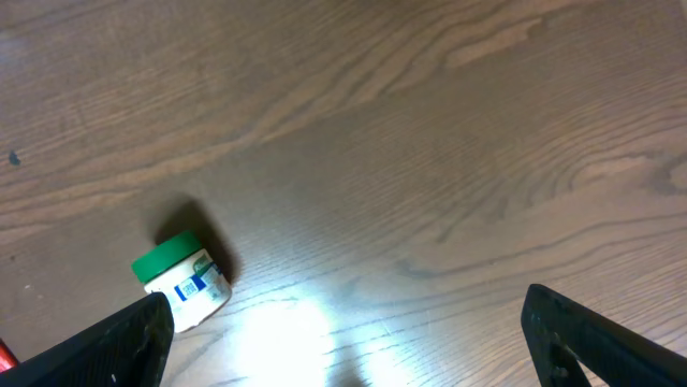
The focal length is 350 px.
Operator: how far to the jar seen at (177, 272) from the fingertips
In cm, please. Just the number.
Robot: 27.5
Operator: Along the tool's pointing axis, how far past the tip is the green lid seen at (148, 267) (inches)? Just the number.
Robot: 7.6
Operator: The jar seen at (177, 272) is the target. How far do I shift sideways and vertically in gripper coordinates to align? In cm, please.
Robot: left by 15.2 and down by 13.0
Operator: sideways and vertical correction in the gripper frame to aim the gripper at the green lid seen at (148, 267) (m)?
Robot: left by 0.181 and down by 0.127
